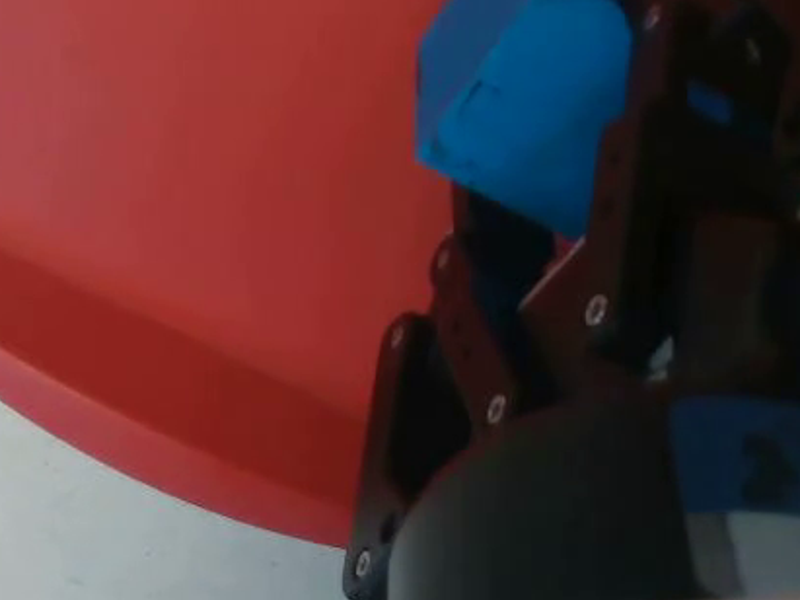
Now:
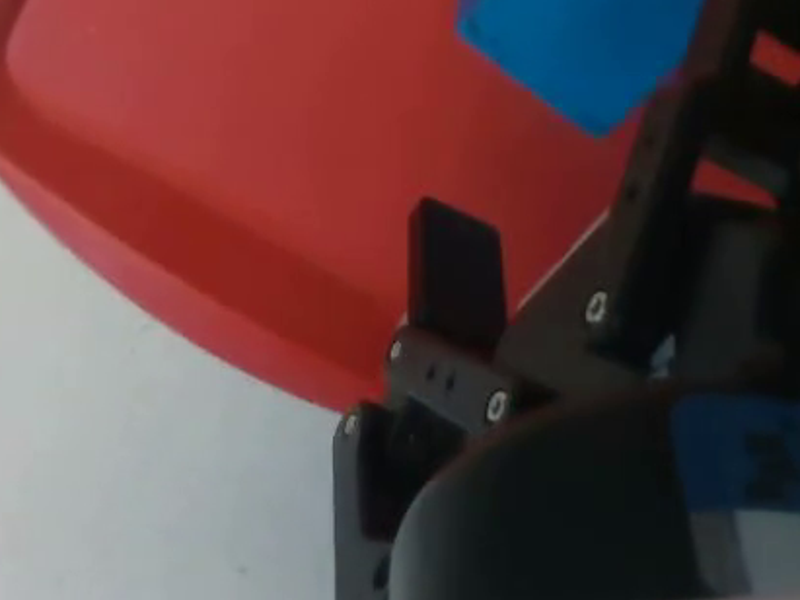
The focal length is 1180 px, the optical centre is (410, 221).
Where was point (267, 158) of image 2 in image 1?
[191, 250]
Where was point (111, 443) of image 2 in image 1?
[32, 560]
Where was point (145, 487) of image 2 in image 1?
out of view
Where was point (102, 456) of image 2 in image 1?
[22, 575]
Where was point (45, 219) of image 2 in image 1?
out of view
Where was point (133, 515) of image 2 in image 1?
out of view
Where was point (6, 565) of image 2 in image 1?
out of view
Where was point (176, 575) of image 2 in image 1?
out of view
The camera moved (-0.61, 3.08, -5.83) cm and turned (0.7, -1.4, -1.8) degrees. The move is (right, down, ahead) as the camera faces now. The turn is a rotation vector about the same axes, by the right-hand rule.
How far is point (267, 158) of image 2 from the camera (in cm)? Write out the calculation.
Same point in image 1: (191, 250)
Lens distortion: small
With the camera's turn undone = (191, 250) rotated by (-0.7, 1.4, 1.8) degrees = (220, 258)
Shift in y = 258 − 158 = 100 px
Pixels from centre = 258 − 221 = 37 px
Depth = (focal length × move down − pixels from centre × move ahead) / shift = (1180 × 3.08 − 37 × (-5.83)) / 100 = (3634.4 − (-215.71)) / 100 = 3850.11 / 100 = 38.5 cm
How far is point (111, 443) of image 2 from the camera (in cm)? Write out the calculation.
Same point in image 1: (32, 560)
Lens distortion: small
With the camera's turn undone = (32, 560) rotated by (-0.7, 1.4, 1.8) degrees = (52, 561)
Shift in y = 561 − 443 = 118 px
Pixels from centre = 561 − 221 = 340 px
Depth = (focal length × move down − pixels from centre × move ahead) / shift = (1180 × 3.08 − 340 × (-5.83)) / 118 = (3634.4 − (-1982.2)) / 118 = 5616.6 / 118 = 47.6 cm
